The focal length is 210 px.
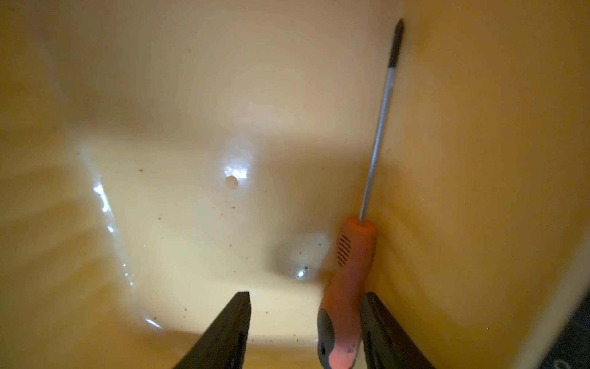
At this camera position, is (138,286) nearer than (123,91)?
No

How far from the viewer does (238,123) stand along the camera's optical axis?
0.307 ft

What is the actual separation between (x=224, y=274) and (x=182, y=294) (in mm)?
32

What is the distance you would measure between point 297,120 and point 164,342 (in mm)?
157

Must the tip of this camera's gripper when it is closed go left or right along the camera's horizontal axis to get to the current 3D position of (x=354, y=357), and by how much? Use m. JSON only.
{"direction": "right", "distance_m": 0.028}

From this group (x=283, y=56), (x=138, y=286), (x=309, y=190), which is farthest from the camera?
(x=138, y=286)

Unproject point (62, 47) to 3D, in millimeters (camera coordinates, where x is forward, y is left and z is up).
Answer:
(82, 93, 51)

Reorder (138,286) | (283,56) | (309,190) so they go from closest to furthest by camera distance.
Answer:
(283,56) → (309,190) → (138,286)

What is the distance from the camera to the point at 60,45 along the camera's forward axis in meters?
0.081

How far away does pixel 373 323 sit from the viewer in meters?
0.079

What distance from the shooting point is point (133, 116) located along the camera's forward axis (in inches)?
3.66

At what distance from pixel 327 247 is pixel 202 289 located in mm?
82

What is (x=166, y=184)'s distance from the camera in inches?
4.08

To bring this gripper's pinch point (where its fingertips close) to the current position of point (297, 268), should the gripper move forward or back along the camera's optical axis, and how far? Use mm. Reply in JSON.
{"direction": "forward", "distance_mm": 30}

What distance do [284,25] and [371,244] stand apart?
0.098 meters

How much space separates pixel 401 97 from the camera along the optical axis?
8.6cm

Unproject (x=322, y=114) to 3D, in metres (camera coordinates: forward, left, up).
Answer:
(0.093, -0.011, 0.029)

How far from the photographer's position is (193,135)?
9.5cm

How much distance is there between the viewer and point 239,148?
3.84 inches

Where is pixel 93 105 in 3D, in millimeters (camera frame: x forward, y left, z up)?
(92, 91, 33)

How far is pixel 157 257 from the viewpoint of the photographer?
12.1 centimetres

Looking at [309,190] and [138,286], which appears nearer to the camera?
[309,190]

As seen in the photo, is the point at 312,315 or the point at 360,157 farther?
the point at 312,315

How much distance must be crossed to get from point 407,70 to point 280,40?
52mm

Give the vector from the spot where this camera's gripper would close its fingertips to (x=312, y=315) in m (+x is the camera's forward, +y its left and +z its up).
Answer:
(0.040, -0.008, -0.028)

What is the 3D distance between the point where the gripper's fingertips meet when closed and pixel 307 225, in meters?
0.036
